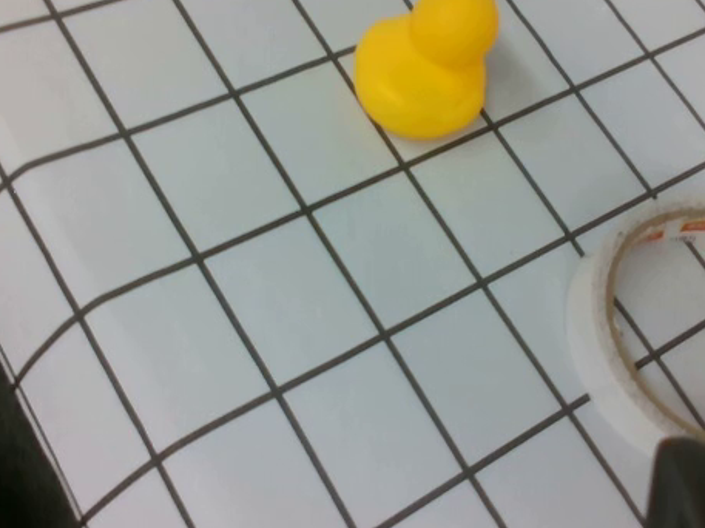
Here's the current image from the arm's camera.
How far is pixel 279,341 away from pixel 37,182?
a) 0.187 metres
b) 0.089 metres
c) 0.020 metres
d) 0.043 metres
b
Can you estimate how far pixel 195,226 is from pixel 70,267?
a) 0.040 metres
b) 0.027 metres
a
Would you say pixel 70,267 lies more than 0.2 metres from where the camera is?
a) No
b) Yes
b
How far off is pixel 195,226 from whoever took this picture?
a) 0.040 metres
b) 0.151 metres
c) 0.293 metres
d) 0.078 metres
c
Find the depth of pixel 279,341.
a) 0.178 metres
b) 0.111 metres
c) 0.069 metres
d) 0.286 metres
d
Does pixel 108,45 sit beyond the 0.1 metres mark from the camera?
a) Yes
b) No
a
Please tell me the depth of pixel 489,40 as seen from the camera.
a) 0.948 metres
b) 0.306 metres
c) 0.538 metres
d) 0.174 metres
b
